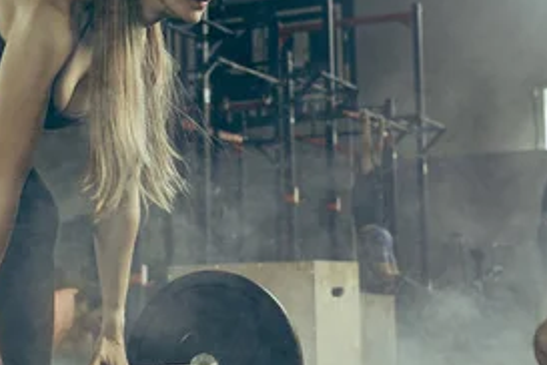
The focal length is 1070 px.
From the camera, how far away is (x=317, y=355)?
13.6 feet

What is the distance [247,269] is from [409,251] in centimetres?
432

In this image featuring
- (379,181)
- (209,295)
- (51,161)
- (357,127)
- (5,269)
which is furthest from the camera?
(357,127)

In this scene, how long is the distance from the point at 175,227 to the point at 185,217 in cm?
11

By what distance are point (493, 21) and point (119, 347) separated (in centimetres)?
778

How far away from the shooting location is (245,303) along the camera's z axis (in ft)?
6.73

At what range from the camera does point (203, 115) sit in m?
4.47

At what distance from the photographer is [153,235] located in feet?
17.4

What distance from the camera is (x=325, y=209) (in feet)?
19.6

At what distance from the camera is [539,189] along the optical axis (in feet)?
25.4

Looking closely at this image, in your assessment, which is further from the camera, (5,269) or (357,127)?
(357,127)

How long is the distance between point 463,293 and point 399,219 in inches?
79.1

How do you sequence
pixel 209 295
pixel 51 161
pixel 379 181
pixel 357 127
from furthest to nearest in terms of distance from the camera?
pixel 357 127, pixel 379 181, pixel 51 161, pixel 209 295

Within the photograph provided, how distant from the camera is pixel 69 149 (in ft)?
18.8

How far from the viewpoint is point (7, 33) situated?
1458mm

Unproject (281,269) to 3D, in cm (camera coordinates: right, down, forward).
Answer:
(3, 35, 427)

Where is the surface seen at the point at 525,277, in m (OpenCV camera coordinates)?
(1.66, 0.63, 7.07)

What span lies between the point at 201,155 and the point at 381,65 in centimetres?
435

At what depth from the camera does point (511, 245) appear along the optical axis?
7.27 metres

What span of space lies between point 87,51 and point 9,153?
22cm

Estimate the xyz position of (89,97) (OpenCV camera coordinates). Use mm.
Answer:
(-266, -123, 1550)

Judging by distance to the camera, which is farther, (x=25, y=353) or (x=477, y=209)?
(x=477, y=209)

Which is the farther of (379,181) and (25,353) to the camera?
(379,181)
